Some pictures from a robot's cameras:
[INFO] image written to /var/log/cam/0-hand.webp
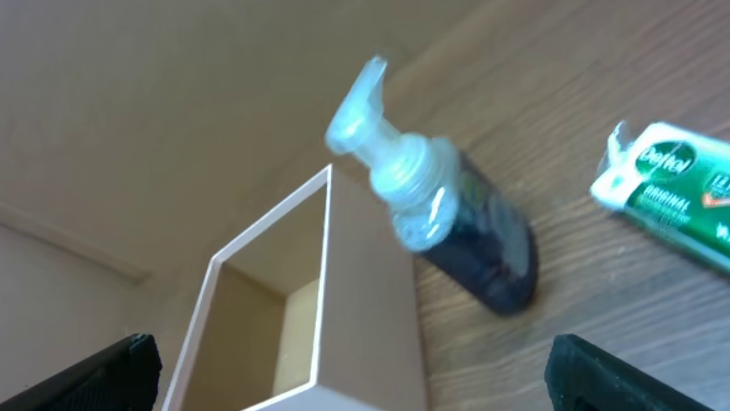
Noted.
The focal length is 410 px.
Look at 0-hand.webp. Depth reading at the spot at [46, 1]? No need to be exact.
0.55 m.
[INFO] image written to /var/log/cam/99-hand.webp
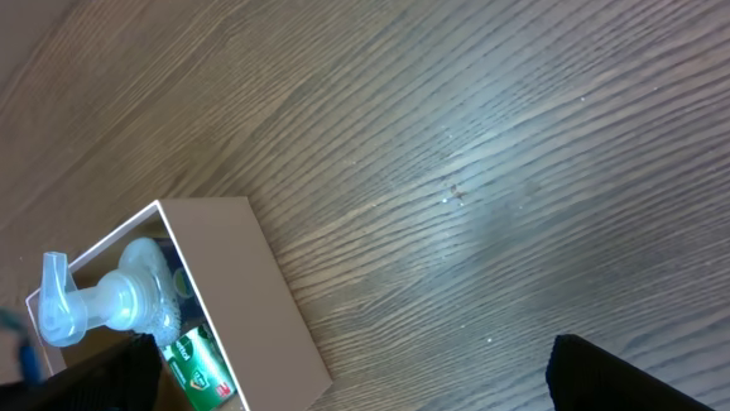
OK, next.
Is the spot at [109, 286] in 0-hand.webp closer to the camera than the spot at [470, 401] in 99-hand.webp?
No.
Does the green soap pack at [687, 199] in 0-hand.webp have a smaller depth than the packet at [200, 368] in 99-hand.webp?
Yes.
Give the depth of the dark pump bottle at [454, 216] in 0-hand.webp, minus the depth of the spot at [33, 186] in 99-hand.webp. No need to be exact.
-0.27 m.
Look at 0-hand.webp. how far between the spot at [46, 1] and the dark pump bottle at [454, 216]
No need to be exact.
0.66 m.
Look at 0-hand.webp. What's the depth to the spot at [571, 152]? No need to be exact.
0.31 m.
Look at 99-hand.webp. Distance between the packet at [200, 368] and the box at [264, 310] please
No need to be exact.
0.12 m.
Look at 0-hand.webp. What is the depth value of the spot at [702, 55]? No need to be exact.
0.28 m.
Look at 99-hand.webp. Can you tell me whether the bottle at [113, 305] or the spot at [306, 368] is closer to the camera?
The bottle at [113, 305].
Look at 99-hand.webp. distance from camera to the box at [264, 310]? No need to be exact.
0.32 m.
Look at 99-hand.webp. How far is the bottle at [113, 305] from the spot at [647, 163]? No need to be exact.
0.36 m.
